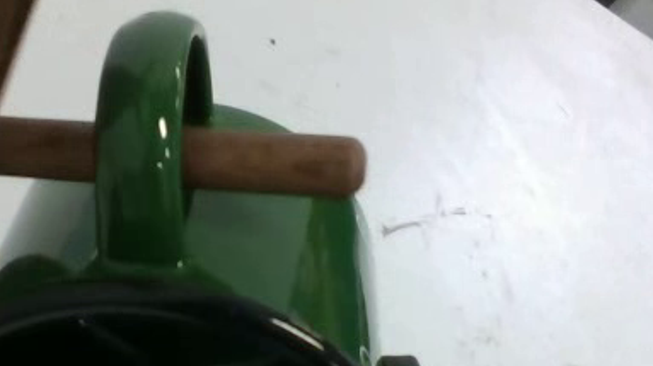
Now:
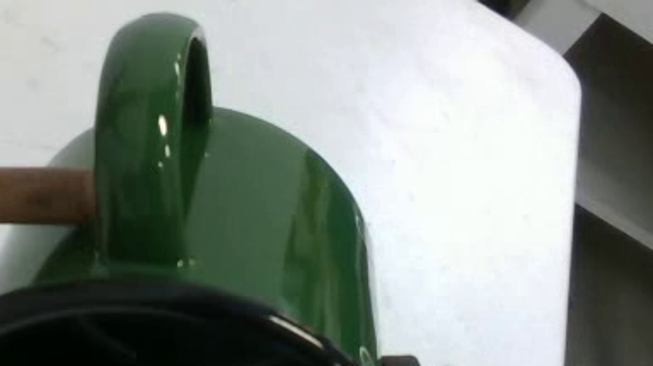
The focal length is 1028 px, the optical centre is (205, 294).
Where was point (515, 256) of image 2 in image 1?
[635, 256]
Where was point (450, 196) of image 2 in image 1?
[569, 192]
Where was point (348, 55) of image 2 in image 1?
[466, 43]
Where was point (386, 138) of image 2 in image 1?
[504, 129]
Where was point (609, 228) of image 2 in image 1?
out of view
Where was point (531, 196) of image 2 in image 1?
[648, 197]
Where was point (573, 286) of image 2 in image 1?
hidden
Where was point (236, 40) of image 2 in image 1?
[356, 21]
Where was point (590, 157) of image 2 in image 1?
out of view
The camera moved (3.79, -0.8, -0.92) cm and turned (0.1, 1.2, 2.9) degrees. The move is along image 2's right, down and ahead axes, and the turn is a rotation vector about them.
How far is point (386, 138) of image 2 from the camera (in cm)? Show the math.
Match in image 1: (504, 129)
Lens distortion: small
Corrected for the turn = (504, 129) rotated by (-0.1, -1.2, -2.9) degrees = (472, 118)
Shift in x = 472 - 386 = 86 px
Pixels from centre = 472 - 205 = 267 px
Depth = (focal length * move right - pixels from centre * move ahead) / shift = (1028 * 3.79 - 267 * (-0.92)) / 86 = (3896.12 - (-245.64)) / 86 = 4141.76 / 86 = 48.2 cm
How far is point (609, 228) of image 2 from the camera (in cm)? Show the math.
Match in image 1: out of view, so can't triangulate
Depth ~ 150.1 cm
